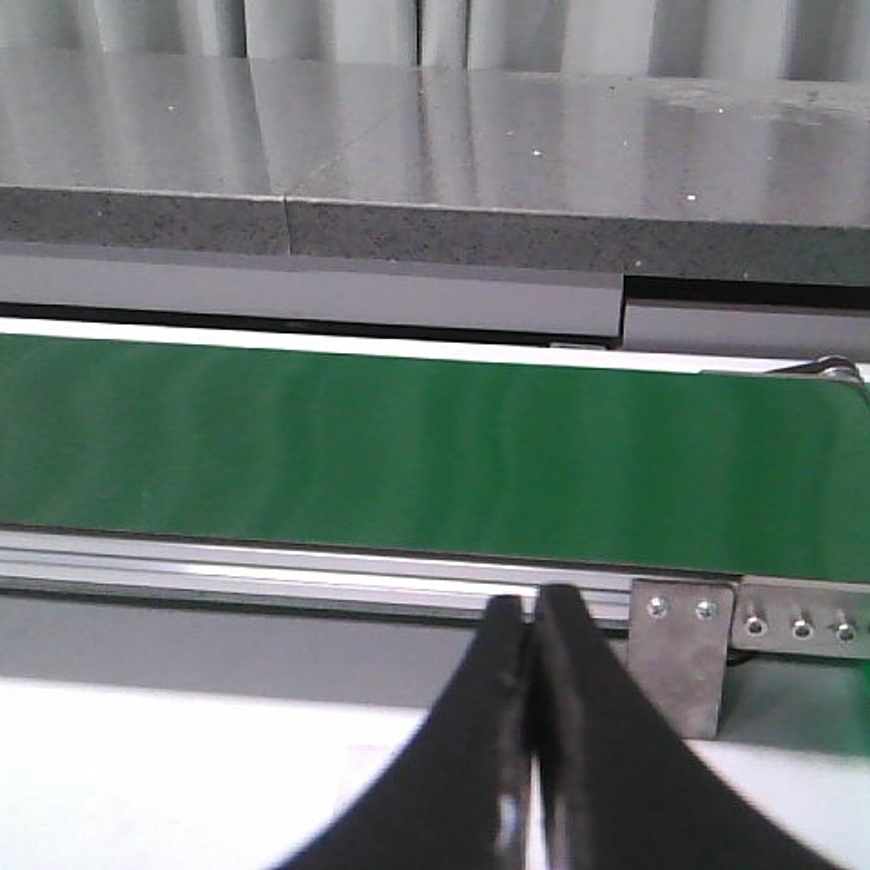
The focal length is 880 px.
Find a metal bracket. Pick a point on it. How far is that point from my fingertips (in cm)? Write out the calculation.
Where the fingertips would meet: pixel (543, 657), depth ≈ 11.7 cm
Metal bracket: pixel (678, 620), depth ≈ 29.2 cm
Forward = object depth − fingertip depth = 29.2 − 11.7 = 17.5 cm
Right of the fingertips ≈ 4.5 cm
Down from the fingertips ≈ 3.5 cm
Straight-line distance = √(forward² + right² + down²) = √(17.5² + 4.5² + 3.5²) = 18.4 cm
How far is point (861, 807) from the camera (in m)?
0.290
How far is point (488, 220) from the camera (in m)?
0.543
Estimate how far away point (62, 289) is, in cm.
60.0
